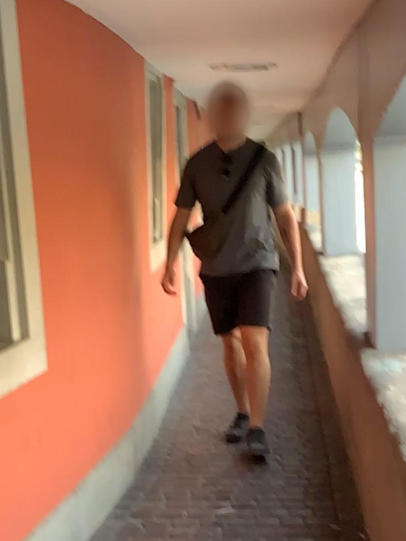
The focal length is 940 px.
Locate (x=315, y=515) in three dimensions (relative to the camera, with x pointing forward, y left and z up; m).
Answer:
(3.69, -0.45, -0.98)

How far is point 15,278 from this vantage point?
120 inches

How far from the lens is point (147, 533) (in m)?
3.55

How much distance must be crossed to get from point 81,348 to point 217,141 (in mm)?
1383

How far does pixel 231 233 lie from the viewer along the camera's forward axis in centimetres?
453

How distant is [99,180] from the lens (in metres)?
3.87

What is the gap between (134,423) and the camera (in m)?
4.43

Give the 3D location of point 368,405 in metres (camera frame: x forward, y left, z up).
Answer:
(3.34, -0.59, -0.48)

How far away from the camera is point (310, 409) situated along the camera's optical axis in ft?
16.0

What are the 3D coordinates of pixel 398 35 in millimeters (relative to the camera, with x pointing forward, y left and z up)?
(2426, -491, 586)

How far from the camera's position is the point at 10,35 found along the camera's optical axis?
2.96m

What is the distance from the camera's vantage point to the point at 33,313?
3061 millimetres

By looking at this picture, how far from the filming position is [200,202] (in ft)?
14.8
